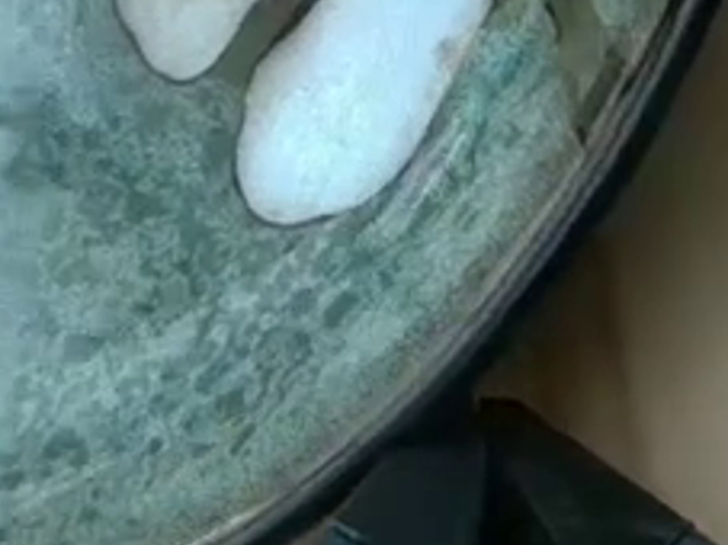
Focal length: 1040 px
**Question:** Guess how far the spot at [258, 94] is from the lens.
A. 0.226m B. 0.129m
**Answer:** B. 0.129m

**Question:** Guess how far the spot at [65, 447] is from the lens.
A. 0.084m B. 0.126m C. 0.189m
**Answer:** B. 0.126m

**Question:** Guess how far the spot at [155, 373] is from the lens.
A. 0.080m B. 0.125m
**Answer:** B. 0.125m

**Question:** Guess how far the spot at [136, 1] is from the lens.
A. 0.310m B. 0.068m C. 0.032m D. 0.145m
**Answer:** D. 0.145m

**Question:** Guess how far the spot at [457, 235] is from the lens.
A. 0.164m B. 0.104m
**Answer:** B. 0.104m

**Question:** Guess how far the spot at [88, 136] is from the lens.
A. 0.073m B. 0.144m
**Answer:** B. 0.144m

